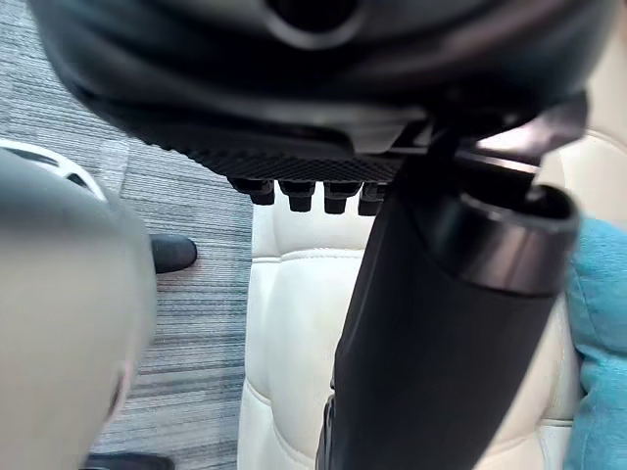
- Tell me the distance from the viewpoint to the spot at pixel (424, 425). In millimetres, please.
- 62mm
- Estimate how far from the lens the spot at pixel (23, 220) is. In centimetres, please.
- 12.3cm
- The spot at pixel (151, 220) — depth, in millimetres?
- 528mm
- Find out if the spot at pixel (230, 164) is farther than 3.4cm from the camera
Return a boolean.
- True
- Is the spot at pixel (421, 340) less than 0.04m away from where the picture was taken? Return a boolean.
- False
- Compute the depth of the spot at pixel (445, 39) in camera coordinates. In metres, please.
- 0.040m
